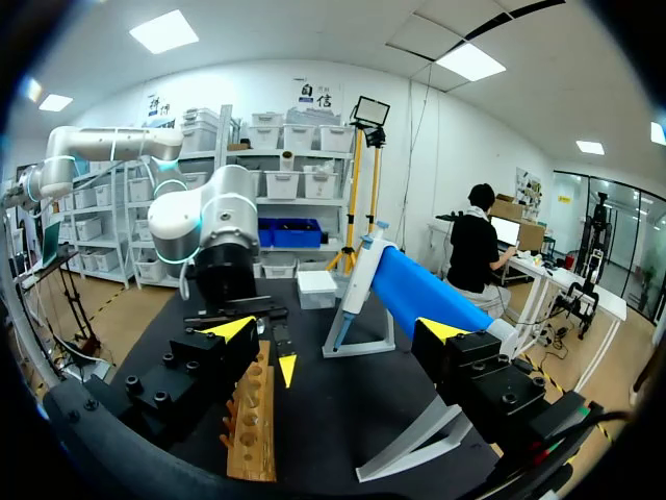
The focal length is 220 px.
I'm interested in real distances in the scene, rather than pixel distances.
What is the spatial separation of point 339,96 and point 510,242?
7.646ft

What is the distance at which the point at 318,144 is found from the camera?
72.14 inches

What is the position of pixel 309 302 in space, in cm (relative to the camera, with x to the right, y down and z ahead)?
(-7.9, 16.8, 60.6)

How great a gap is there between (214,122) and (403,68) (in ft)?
7.197

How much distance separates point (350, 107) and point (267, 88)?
96.8 centimetres

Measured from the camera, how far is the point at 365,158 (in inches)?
91.12

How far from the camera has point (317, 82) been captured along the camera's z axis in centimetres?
200.0

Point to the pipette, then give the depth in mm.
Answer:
(362, 277), 316 mm

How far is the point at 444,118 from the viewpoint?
7.839 feet

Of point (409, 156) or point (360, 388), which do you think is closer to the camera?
point (360, 388)

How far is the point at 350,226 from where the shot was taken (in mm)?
1861

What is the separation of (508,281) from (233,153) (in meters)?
3.829

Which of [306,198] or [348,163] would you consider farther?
[348,163]

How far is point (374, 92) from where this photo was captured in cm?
214.2

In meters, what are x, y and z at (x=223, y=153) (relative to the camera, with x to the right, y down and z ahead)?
(-0.969, -0.760, 1.575)

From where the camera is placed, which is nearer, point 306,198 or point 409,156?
point 306,198

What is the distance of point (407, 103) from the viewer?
88.49 inches

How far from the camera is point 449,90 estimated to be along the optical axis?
2.177m
